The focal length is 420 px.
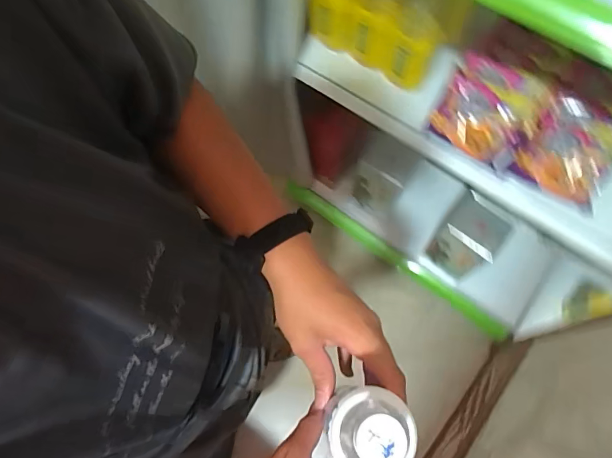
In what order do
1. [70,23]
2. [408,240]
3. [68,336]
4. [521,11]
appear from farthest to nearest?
[408,240] > [521,11] > [68,336] > [70,23]

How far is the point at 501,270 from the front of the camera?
1.527 metres

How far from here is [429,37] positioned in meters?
0.806

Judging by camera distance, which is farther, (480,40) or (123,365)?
(480,40)

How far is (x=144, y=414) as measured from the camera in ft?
1.090

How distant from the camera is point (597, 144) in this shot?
0.764 metres

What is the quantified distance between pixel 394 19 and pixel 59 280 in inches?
30.98

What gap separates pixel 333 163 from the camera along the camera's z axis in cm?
140.4

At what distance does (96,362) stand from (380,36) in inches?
31.41

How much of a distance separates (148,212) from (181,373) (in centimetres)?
15.5

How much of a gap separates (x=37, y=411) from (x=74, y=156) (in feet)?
0.483

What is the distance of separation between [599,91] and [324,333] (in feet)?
2.490

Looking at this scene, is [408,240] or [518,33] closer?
[518,33]

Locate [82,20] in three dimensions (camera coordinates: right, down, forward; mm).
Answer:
(-124, -116, 233)

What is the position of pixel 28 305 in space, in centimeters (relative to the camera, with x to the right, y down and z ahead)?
(-14.5, 4.0, 21.9)

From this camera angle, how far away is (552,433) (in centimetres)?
78.1

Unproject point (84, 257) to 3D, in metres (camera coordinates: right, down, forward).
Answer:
(-0.129, 0.017, 0.244)

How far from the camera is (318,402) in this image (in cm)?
37.6

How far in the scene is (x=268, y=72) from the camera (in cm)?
96.3

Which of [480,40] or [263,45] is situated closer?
[480,40]

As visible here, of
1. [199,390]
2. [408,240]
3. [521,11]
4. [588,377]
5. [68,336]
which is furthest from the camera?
[408,240]

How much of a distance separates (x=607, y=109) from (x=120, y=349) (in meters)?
0.909

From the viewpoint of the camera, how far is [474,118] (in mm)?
808
